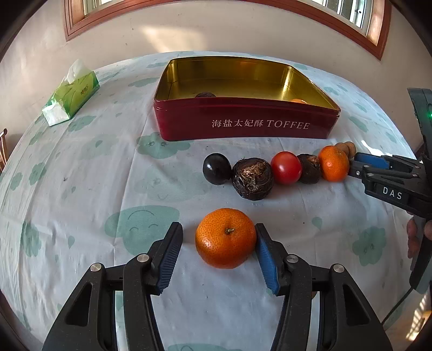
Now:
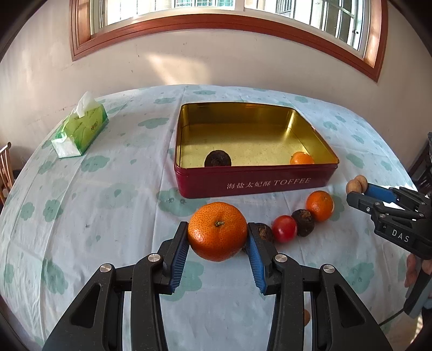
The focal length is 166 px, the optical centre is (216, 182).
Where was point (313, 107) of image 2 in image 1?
[313, 74]
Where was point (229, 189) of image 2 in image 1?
[215, 127]
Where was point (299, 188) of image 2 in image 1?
[297, 135]
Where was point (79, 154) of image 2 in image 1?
[68, 118]
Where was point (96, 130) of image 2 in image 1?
[86, 95]
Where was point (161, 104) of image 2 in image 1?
[153, 68]
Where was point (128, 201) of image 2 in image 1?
[107, 149]
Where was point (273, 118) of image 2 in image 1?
[270, 76]
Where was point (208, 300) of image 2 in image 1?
[183, 257]
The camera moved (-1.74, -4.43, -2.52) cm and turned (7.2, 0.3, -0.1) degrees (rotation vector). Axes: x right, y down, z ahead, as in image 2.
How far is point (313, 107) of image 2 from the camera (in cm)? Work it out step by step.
Same point in image 1: (313, 74)
Lens distortion: too large to triangulate
Estimated depth ≈ 46.0 cm
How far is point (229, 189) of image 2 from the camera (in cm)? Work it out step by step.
Same point in image 1: (215, 127)
Lens distortion: small
With the camera's turn undone = (215, 127) rotated by (-7.2, -0.3, 0.1) degrees = (214, 149)
Parallax in y = 149 - 189 = -40 px
Pixels from centre = 149 - 182 = -33 px
Depth = (focal length * move down - pixels from centre * move ahead) / parallax = (166 * (-4.43) - (-33) * (-2.52)) / (-40) = (-735.38 - 83.16) / (-40) = -818.54 / (-40) = 20.5 cm
